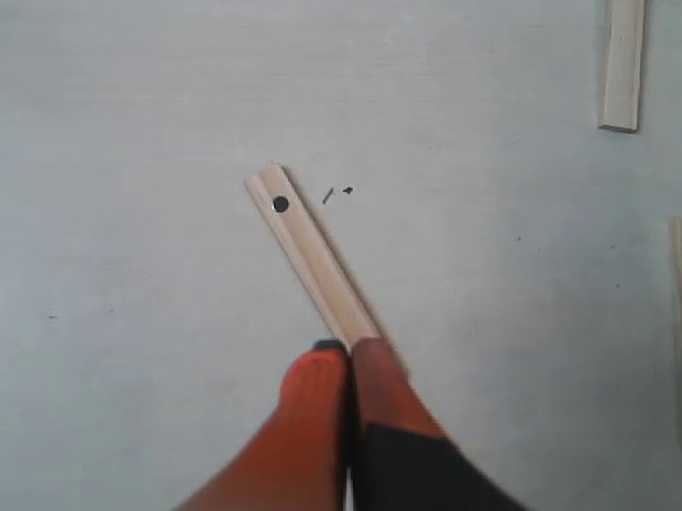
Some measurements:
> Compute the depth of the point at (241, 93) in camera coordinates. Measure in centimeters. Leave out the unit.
29.0
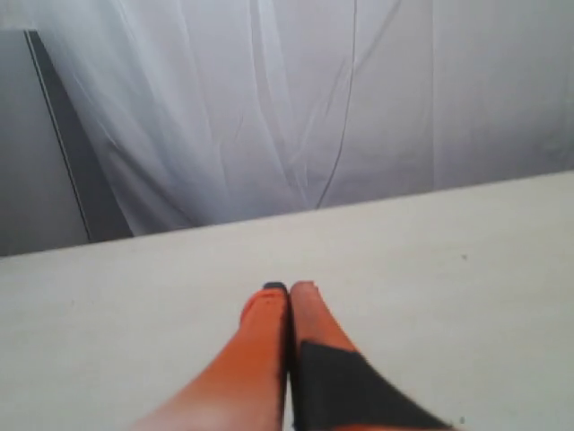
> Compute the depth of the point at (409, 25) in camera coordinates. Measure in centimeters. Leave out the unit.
73.9
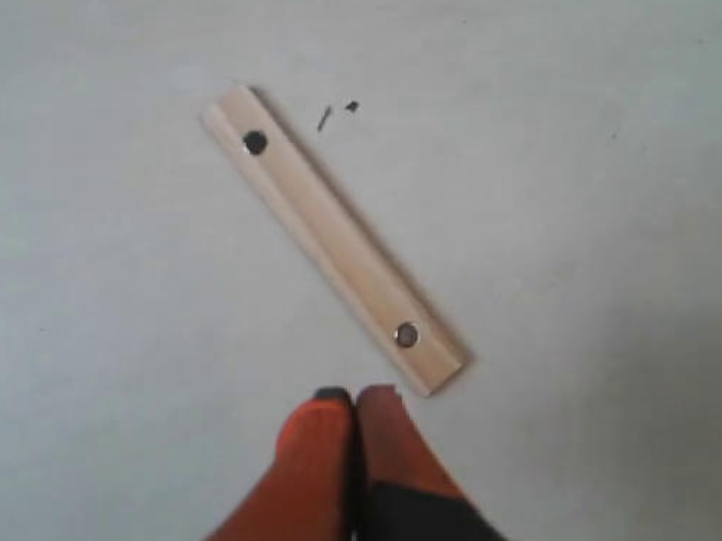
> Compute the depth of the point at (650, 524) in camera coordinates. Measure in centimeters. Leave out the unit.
22.5
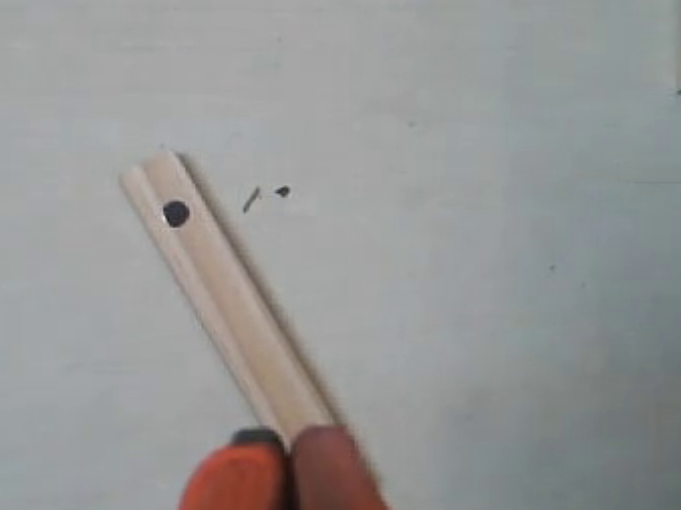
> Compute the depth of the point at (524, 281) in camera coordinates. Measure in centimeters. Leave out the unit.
30.4
